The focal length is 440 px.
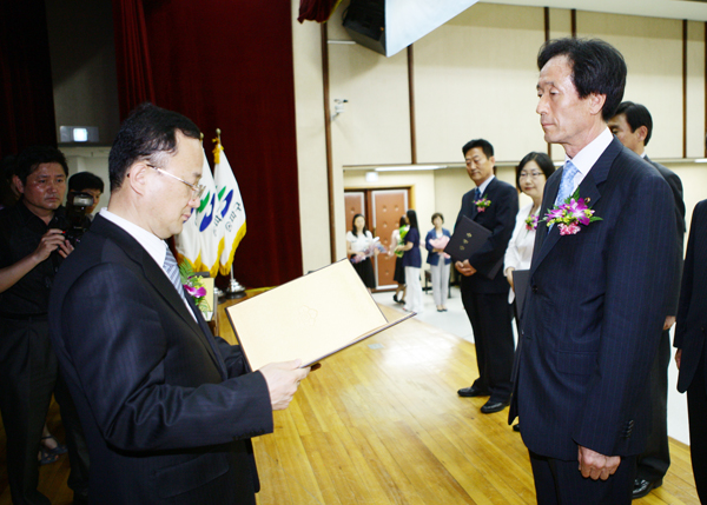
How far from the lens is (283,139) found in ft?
19.1

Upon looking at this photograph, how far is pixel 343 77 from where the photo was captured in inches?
235

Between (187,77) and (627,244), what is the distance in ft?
18.3

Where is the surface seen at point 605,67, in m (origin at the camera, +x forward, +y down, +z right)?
(1.12, -0.47, 0.63)

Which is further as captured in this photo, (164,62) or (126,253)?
(164,62)

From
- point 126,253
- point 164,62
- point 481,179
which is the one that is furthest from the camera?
point 164,62

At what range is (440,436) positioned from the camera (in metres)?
2.50

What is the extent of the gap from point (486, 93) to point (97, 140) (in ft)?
16.7

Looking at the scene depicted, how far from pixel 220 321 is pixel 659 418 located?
14.1ft

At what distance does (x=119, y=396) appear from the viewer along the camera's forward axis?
77cm

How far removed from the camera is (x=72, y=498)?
2072 mm

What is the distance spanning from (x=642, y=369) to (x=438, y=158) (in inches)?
220

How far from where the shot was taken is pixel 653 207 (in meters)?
1.01

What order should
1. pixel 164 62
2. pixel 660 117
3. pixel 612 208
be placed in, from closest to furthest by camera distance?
pixel 612 208, pixel 164 62, pixel 660 117

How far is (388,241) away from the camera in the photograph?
30.1 ft

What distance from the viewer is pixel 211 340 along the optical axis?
1098 millimetres

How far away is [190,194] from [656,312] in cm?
111

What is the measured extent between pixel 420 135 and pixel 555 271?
541 centimetres

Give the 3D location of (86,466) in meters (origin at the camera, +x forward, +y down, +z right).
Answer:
(2.02, 0.98, -1.21)

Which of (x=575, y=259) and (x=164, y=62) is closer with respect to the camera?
(x=575, y=259)

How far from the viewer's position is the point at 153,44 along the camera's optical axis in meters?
5.25

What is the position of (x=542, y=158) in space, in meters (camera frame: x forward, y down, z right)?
(2.64, -0.56, 1.12)

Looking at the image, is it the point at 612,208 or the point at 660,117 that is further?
the point at 660,117
